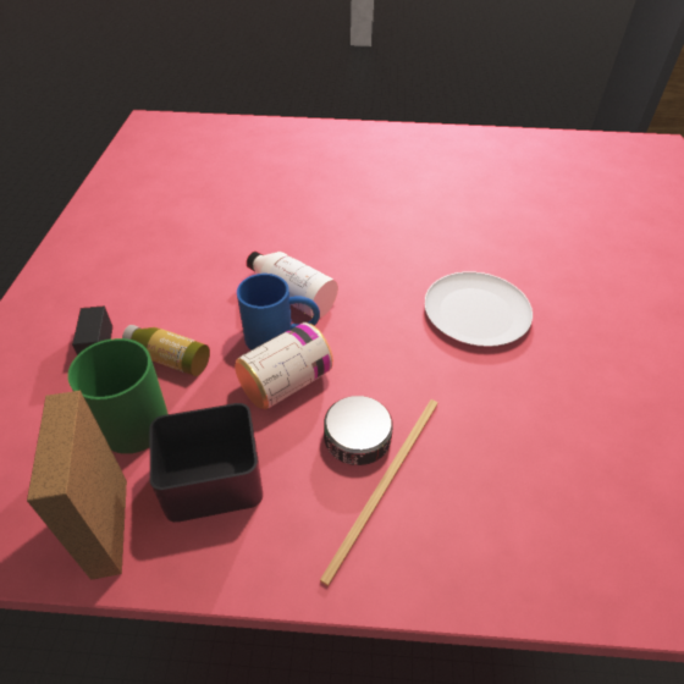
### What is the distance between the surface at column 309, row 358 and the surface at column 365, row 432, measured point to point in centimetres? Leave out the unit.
12.0

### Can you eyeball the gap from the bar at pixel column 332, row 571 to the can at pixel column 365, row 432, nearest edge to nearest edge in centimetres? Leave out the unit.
1.2

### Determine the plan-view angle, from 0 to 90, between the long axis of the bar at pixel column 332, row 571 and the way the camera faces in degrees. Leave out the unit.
30

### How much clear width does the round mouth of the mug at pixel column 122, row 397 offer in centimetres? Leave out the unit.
8.4

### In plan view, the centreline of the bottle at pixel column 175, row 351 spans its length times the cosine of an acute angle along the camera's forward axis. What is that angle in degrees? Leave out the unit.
68

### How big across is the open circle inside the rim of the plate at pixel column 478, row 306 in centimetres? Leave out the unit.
15.7

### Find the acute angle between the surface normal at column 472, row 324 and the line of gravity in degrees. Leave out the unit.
0

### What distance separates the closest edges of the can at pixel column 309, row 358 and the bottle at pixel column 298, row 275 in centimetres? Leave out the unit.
4.8

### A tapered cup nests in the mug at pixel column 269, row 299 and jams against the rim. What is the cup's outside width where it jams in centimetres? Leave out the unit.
6.3

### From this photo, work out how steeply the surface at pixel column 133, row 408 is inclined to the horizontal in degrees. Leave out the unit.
89

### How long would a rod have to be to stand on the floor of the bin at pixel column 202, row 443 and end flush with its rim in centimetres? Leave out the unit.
7.2

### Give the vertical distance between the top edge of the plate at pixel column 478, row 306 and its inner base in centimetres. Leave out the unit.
1.3

